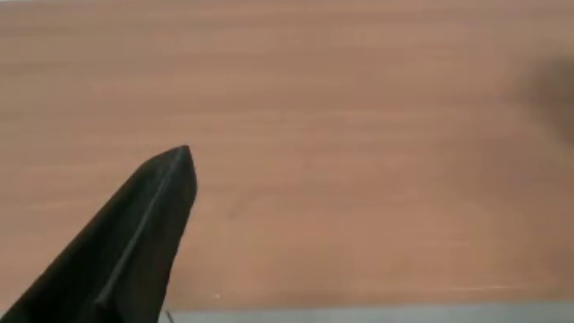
How far is the point at (189, 0) from me, looking through this camera? Answer in centimeters. Digits only.
Answer:
82.0
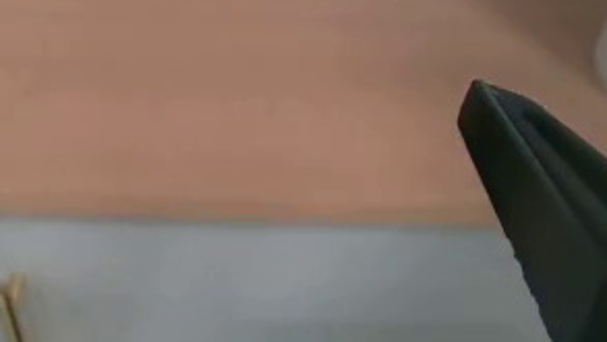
How far is the point at (230, 7) from me, looking through this camera? Answer in centimeters. Digits only.
Answer:
46.5
